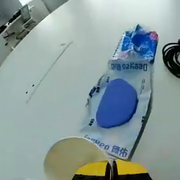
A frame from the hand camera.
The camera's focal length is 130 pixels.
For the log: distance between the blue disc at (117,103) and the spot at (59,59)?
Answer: 0.287 meters
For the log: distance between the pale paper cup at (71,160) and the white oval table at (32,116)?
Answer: 0.284 meters
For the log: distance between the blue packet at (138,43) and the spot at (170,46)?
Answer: 0.089 meters
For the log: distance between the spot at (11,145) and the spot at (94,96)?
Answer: 0.301 meters
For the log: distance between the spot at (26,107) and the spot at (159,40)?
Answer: 0.444 meters
